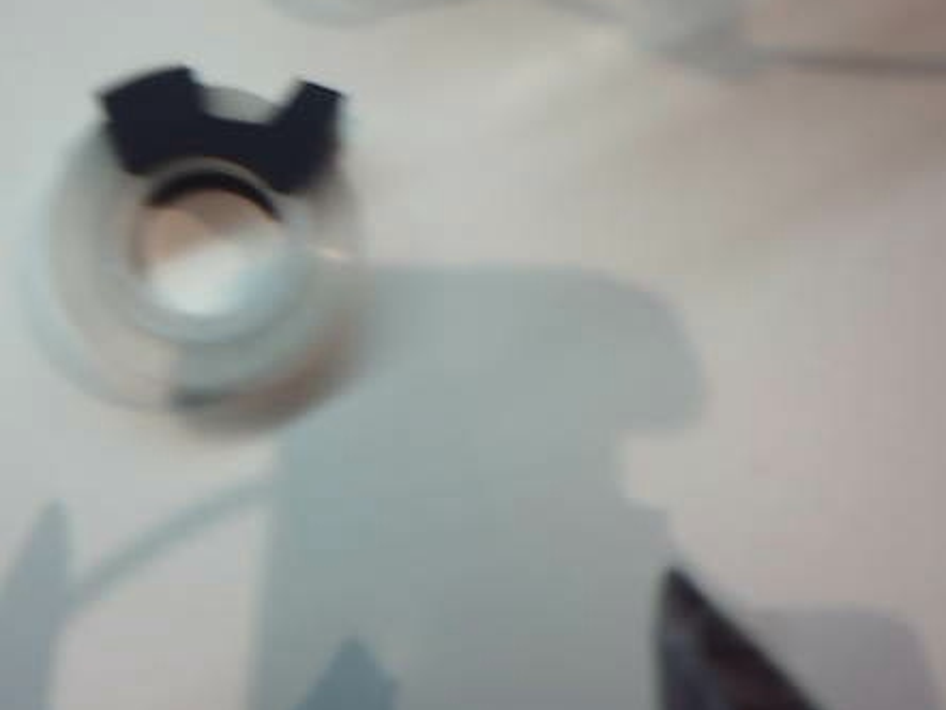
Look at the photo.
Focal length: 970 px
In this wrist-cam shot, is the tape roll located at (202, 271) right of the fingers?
No.
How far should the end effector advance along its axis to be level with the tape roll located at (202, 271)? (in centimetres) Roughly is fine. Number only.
8
